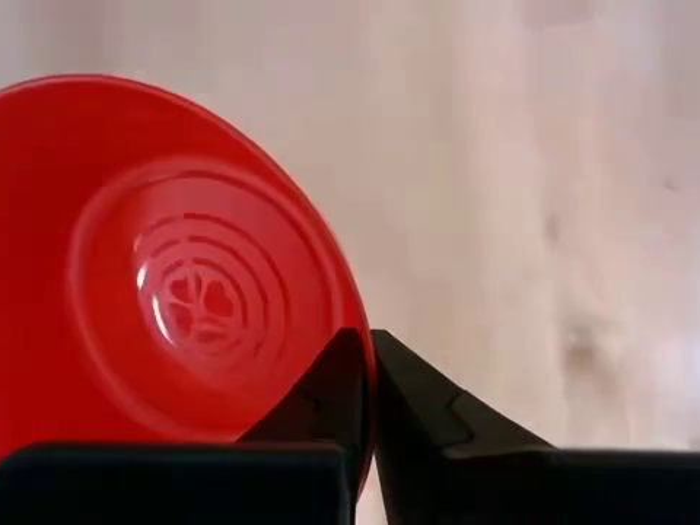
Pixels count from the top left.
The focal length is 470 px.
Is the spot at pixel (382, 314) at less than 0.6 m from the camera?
yes
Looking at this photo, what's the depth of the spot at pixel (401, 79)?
0.280 m
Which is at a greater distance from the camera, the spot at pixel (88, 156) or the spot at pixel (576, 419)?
the spot at pixel (576, 419)
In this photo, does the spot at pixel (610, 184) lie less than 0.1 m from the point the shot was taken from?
no
